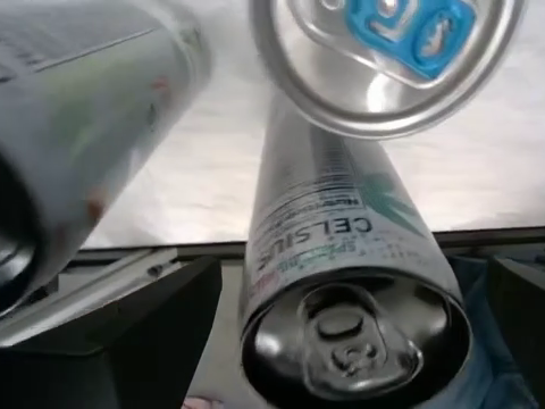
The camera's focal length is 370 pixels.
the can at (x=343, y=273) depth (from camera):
7.0 cm
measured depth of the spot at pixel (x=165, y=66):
12.6 cm
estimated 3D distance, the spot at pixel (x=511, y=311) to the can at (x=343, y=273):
4.9 cm
